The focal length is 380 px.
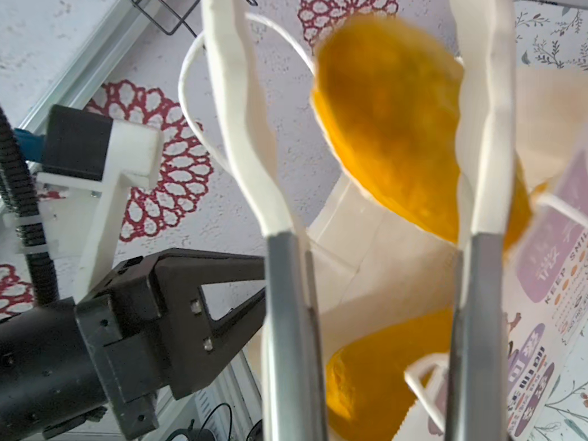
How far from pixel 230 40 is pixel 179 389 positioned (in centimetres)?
17.5

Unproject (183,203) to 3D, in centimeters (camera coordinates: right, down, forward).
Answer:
(-15.0, -2.4, 61.1)

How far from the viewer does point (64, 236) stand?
8.49 inches

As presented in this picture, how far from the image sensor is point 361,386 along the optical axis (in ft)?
0.714

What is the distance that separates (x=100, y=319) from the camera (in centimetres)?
18.5

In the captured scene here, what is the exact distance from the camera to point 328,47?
13.2 cm

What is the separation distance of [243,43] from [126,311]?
149 millimetres

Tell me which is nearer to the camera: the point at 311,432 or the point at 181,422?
the point at 311,432

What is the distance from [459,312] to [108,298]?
16.3 centimetres

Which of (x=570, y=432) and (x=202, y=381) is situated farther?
(x=570, y=432)

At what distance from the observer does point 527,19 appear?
0.513 metres

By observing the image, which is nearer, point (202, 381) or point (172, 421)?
point (202, 381)

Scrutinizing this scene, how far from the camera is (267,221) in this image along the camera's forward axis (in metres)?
0.075

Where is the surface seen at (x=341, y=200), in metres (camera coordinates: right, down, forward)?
(0.036, -0.013, 0.263)

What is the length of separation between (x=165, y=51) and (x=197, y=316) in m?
0.389

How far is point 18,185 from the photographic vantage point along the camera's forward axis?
0.672 ft

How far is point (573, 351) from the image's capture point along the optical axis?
0.317 m
